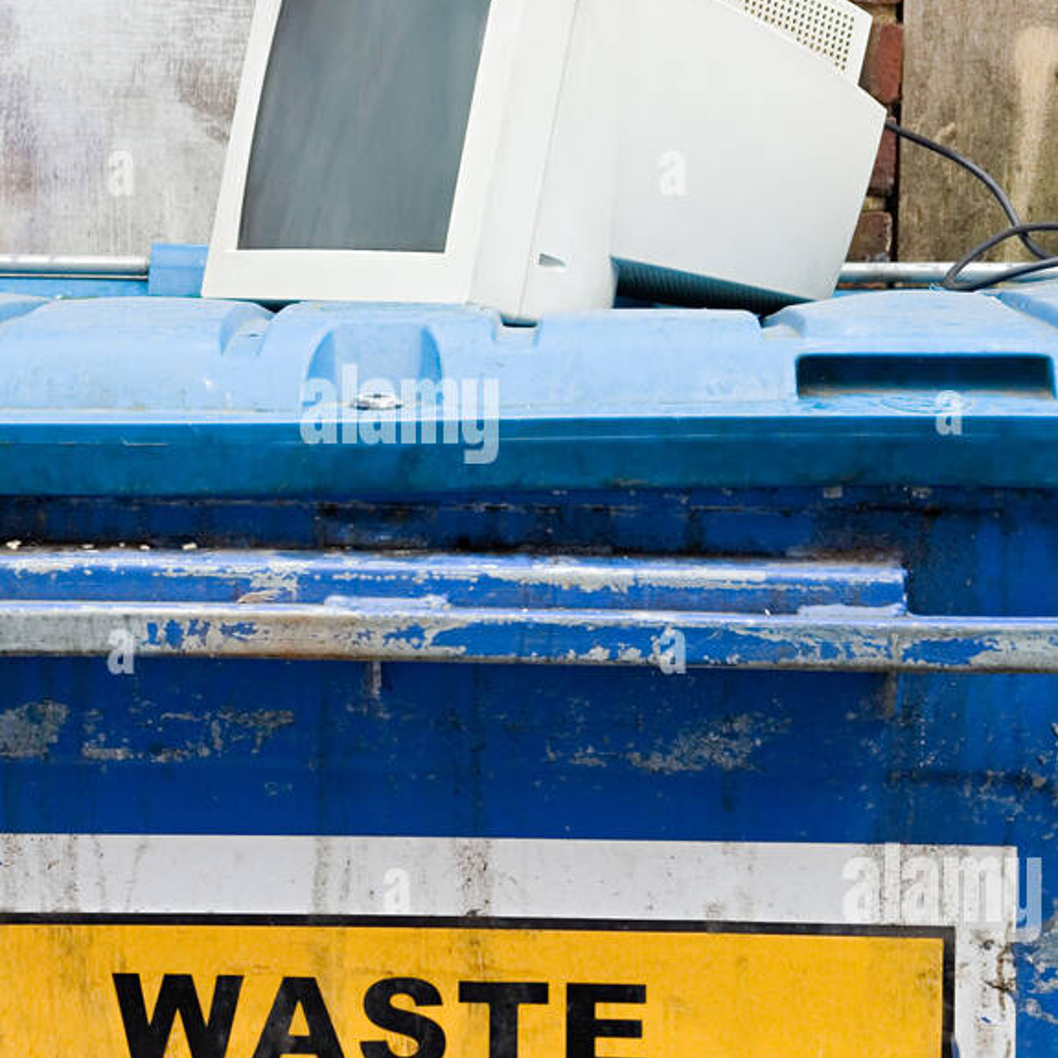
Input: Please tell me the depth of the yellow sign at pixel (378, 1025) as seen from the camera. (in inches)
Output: 54.5 inches
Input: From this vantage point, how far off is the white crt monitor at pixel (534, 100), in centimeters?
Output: 165.0 centimeters
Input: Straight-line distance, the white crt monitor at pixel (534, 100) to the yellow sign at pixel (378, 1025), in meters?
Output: 0.642 meters
